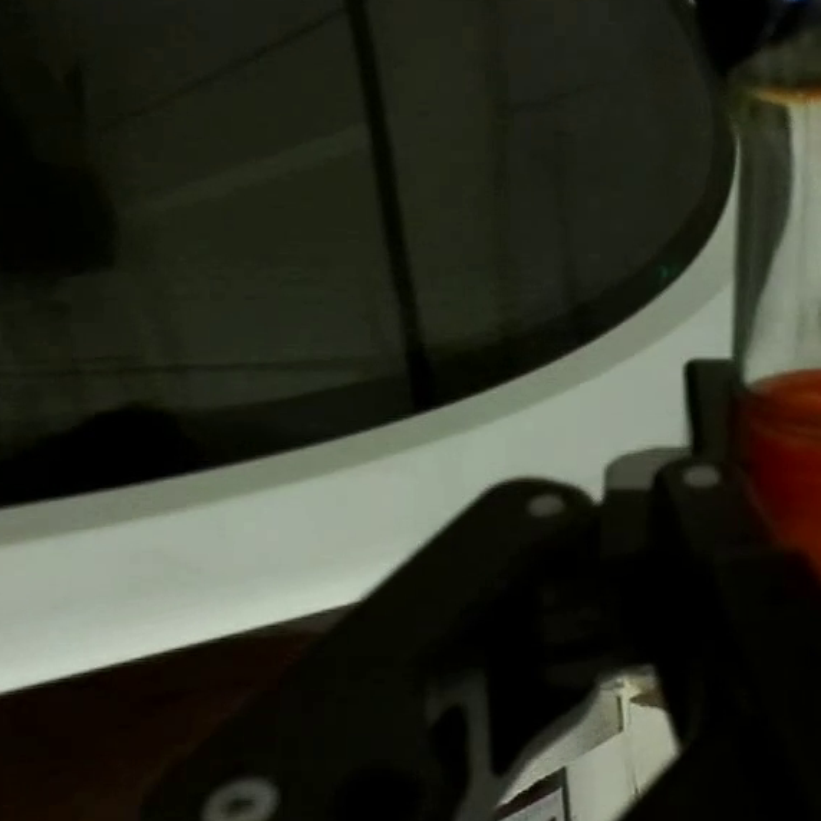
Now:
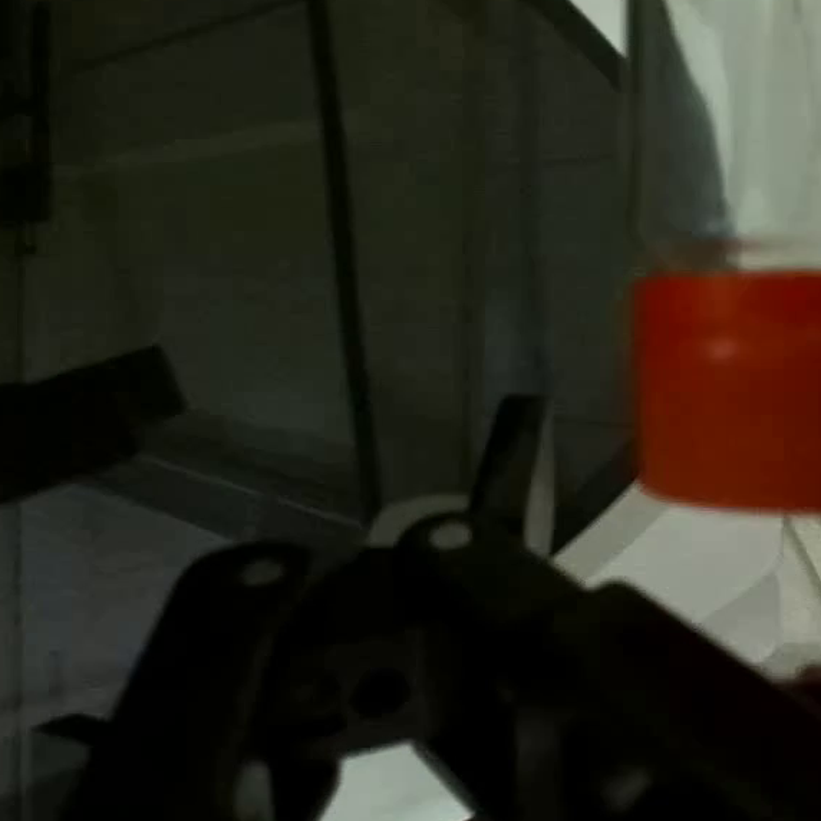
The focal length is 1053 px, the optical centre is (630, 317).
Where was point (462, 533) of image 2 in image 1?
on the gripper
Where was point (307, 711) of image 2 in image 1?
on the gripper
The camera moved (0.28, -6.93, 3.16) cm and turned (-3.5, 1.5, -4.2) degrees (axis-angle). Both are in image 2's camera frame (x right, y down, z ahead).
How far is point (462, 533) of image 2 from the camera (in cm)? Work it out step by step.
Same point in image 1: it moves with the camera, so can't triangulate
Depth ≈ 11.5 cm
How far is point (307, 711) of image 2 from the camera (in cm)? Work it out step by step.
Same point in image 1: it moves with the camera, so can't triangulate
Depth ≈ 10.6 cm
